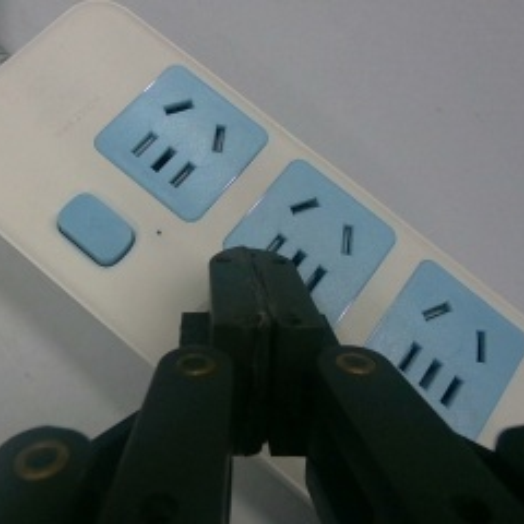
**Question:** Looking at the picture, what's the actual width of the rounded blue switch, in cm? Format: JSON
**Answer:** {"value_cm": 1.2}

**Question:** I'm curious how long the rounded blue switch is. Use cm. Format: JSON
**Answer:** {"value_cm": 1.9}

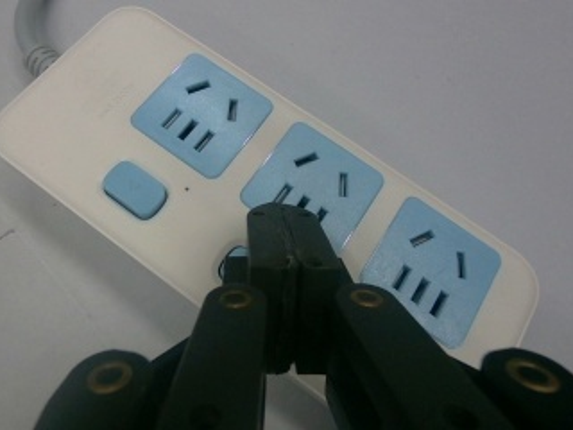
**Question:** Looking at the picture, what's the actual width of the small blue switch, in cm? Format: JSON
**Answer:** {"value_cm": 1.3}

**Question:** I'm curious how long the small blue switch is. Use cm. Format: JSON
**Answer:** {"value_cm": 1.9}

